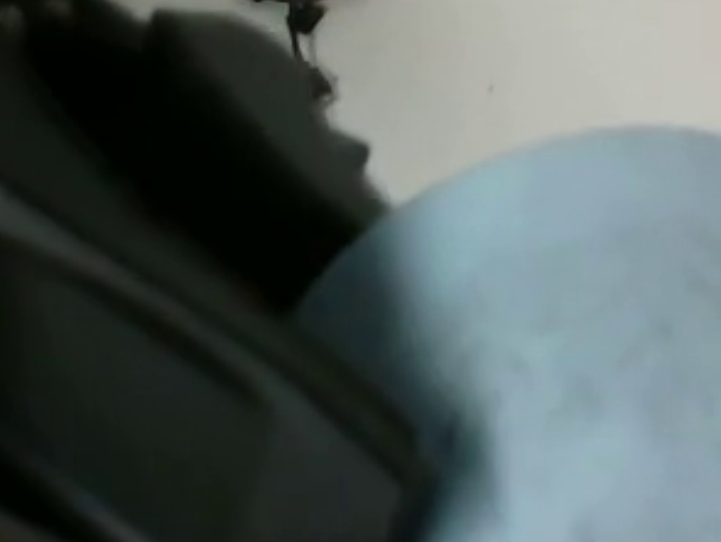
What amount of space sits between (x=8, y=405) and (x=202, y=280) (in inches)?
1.00

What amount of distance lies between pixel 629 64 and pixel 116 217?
1.872 feet

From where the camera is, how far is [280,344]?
11.9 cm

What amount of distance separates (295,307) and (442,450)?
0.100 ft

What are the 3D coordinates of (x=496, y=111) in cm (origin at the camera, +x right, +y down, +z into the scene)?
(6.1, -7.2, 68.4)

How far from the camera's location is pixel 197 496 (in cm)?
12.2

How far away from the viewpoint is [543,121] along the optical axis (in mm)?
673

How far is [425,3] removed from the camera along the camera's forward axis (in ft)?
2.42

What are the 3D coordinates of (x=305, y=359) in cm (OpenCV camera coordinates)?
(-0.4, 0.7, 11.9)

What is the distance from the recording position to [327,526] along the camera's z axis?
11.7 cm

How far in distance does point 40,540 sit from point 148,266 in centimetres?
2.8

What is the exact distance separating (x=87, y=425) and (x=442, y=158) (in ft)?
1.83

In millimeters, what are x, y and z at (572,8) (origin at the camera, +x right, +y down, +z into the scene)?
(96, -120, 705)

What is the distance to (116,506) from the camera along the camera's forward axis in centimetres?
12.8

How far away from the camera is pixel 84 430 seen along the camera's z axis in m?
0.13

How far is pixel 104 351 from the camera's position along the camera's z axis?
0.13 m

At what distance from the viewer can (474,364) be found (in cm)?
12.4
